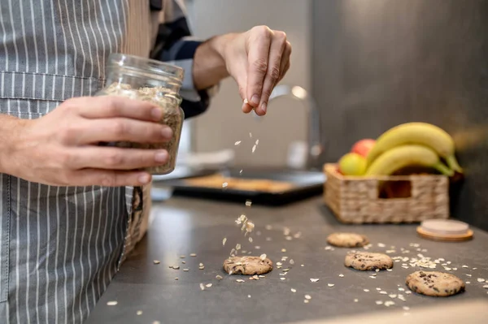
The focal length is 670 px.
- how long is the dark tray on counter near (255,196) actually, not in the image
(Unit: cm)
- 37.9 cm
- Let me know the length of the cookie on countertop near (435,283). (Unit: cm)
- 7.6 cm
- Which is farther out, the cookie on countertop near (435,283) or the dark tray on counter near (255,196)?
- the dark tray on counter
